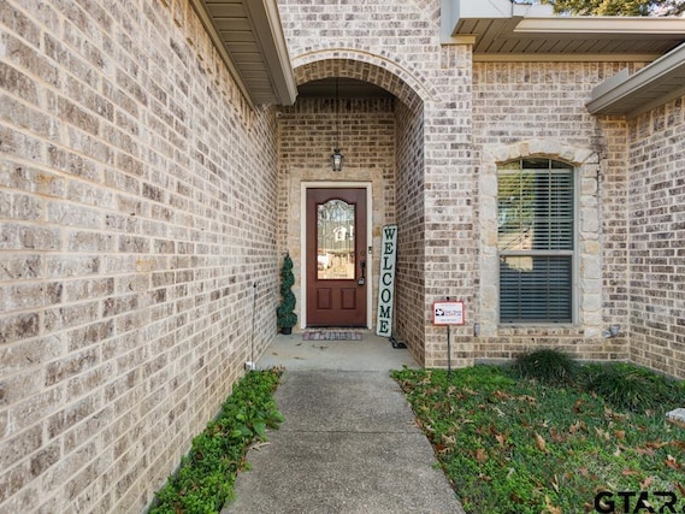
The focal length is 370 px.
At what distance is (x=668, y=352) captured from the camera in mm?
4336

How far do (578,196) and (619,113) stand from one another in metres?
1.11

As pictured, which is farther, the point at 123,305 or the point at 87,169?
the point at 123,305

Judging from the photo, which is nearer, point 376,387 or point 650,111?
point 376,387

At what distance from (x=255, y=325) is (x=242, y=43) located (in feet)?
9.83

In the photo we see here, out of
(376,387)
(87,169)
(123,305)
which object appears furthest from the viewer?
(376,387)

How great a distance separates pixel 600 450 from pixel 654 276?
284 cm

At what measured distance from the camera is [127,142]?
1.70 m

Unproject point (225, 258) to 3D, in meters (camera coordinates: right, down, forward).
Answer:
(-1.04, 0.01, 3.24)

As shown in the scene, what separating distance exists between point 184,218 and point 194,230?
173 millimetres

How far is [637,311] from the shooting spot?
4.73 meters

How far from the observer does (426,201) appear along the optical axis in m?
4.37

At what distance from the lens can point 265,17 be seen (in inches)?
102

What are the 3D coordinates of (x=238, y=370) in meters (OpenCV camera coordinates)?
(-1.05, 1.14, 3.70)

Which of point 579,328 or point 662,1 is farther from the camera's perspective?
point 662,1

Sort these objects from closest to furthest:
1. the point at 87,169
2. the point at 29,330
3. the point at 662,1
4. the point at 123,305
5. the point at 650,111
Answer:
the point at 29,330
the point at 87,169
the point at 123,305
the point at 650,111
the point at 662,1

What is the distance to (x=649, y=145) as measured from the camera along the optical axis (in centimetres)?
453

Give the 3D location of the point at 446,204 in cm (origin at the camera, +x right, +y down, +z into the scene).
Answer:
(120, -62, 437)

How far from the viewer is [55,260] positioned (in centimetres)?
126

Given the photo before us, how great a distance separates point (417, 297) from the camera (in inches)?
187

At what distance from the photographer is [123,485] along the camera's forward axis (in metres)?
1.65

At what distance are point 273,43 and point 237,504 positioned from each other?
3.17 meters

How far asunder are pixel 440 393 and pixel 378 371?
0.82 meters
